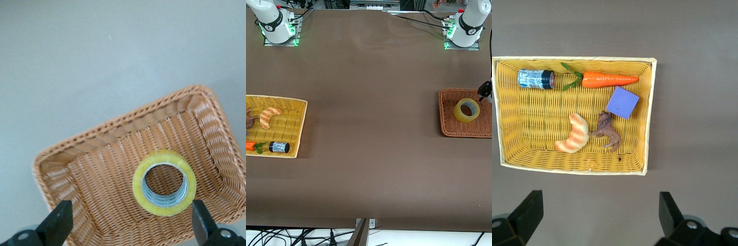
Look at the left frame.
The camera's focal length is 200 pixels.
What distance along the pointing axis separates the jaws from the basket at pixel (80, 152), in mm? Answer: That'd be 229 millimeters.
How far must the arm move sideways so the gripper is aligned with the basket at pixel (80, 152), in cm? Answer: 11.6 centimeters left, more or less.
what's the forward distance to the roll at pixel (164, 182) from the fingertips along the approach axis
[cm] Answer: 23.6 centimeters from the fingertips.
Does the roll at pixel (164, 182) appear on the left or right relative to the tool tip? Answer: The answer is right.
